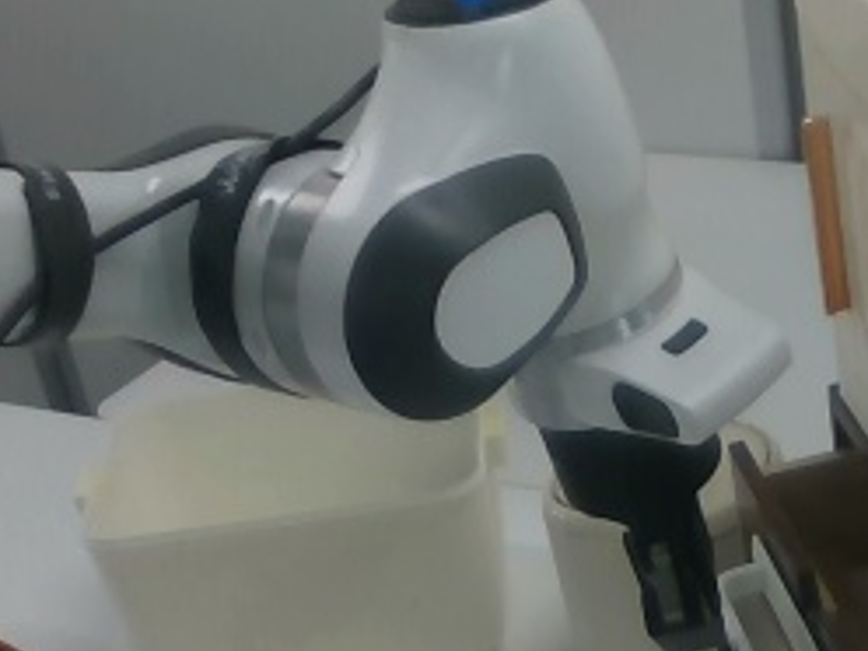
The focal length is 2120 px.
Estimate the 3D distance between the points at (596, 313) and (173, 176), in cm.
17.1
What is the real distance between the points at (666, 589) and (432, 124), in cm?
24.2
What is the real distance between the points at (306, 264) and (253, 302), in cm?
3.3
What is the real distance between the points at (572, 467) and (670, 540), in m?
0.05
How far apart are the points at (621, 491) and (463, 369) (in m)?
0.15
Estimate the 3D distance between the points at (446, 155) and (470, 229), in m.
0.03
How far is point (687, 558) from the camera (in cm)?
93.7
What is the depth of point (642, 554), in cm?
92.8
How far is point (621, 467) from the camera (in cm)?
90.2
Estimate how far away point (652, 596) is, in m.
0.97
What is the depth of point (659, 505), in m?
0.92
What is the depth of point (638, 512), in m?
0.92
